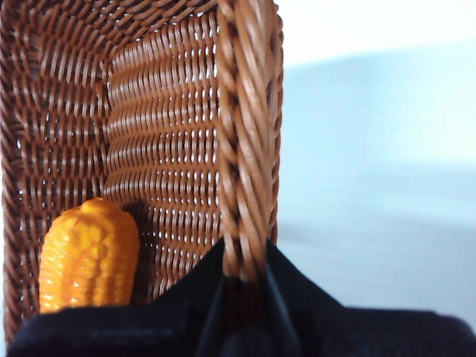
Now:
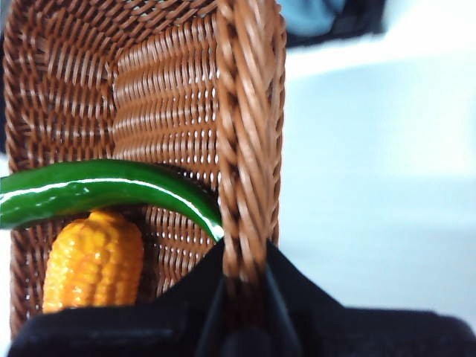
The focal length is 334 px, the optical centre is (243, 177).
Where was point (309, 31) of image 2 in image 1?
out of view
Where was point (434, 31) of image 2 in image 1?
out of view
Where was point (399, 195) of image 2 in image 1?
[425, 134]
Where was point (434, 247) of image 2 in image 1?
[459, 184]
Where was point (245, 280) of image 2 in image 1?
moved
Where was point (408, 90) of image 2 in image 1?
[440, 27]
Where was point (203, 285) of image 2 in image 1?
on the gripper
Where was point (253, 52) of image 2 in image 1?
moved
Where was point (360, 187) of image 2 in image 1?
[383, 126]
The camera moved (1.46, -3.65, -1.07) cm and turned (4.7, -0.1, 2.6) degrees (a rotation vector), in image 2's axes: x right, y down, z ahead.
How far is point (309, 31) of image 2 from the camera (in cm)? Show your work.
Match in image 1: out of view, so can't triangulate
Estimated depth ≈ 39.7 cm
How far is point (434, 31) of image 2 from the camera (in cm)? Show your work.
Match in image 1: out of view, so can't triangulate
Estimated depth ≈ 35.2 cm
